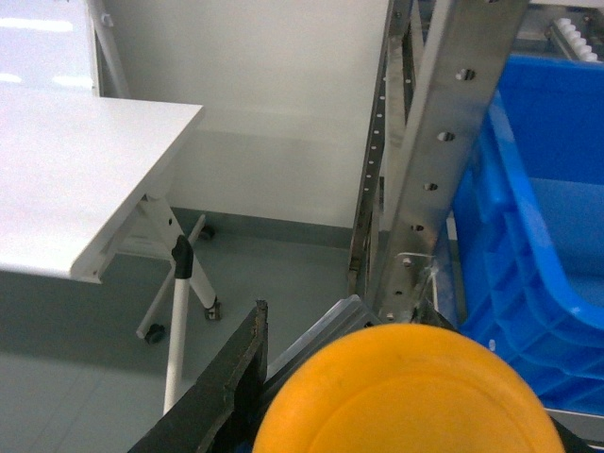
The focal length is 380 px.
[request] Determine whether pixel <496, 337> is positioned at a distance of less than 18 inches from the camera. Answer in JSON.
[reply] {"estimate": true}
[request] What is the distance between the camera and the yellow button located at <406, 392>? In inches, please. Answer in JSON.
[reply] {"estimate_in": 2.5}
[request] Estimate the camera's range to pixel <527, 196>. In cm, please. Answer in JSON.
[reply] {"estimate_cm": 27.6}
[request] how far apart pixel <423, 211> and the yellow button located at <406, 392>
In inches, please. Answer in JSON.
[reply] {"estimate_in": 12.7}
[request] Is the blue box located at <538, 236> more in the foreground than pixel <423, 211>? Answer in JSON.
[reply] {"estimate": true}
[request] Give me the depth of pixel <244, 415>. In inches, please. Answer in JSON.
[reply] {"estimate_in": 3.0}
